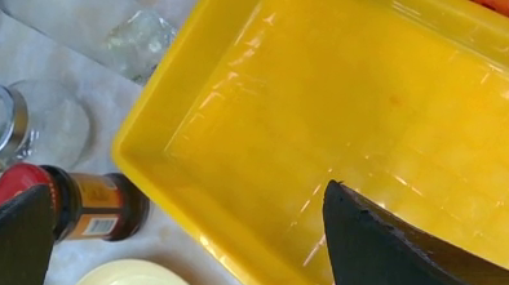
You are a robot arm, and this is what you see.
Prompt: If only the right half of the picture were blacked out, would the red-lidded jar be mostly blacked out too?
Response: no

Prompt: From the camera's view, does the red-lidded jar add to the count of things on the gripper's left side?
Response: yes

